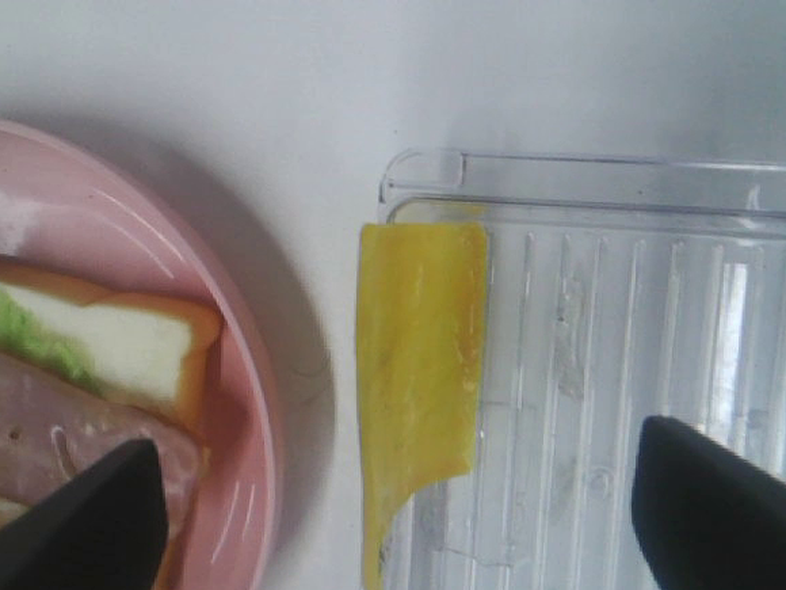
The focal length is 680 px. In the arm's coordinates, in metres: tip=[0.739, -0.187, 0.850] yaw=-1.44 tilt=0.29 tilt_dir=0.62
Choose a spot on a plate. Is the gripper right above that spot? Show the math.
Plate: pixel (35, 200)
Going straight down, the gripper lands at: (412, 396)
Gap right in the picture: about -0.129 m
Gap up in the picture: about 0.051 m
Picture right, in the arm's axes = (cos(yaw), sin(yaw)) = (cos(-1.44), sin(-1.44)) = (0.130, -0.991)
Picture up, in the arm's axes = (-sin(yaw), cos(yaw)) = (0.991, 0.130)
Move = gap right * picture right + gap up * picture up = -0.129 * (0.130, -0.991) + 0.051 * (0.991, 0.130) = (0.034, 0.134) m
Goal = tip + move = (0.739, -0.187) + (0.034, 0.134) = (0.773, -0.053) m
Distance to move = sqrt(0.034^2 + 0.134^2) = 0.138 m
Lined up (within 0.02 m)? 0.138 >= 0.02, so no
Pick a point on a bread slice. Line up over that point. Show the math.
Bread slice: pixel (134, 349)
Going straight down, the gripper lands at: (412, 396)
Gap right in the picture: about -0.087 m
Gap up in the picture: about 0.005 m
Picture right, in the arm's axes = (cos(yaw), sin(yaw)) = (cos(-1.44), sin(-1.44)) = (0.130, -0.991)
Picture up, in the arm's axes = (-sin(yaw), cos(yaw)) = (0.991, 0.130)
Move = gap right * picture right + gap up * picture up = -0.087 * (0.130, -0.991) + 0.005 * (0.991, 0.130) = (-0.006, 0.087) m
Goal = tip + move = (0.739, -0.187) + (-0.006, 0.087) = (0.733, -0.100) m
Distance to move = sqrt((-0.006)^2 + 0.087^2) = 0.087 m
Lined up already (within 0.02 m)? 0.087 >= 0.02, so no
